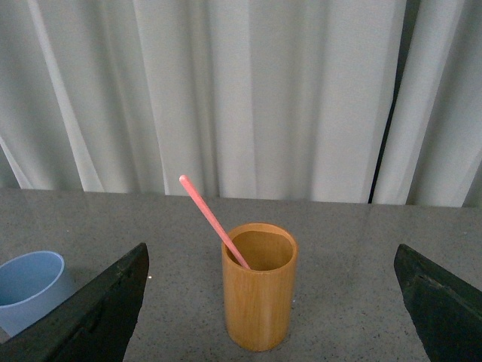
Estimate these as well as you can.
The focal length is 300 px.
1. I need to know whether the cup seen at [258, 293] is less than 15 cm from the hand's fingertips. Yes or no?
No
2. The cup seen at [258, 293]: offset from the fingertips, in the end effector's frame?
Right: 0.9 cm; down: 17.7 cm; forward: 13.2 cm
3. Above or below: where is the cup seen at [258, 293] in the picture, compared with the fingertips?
Below
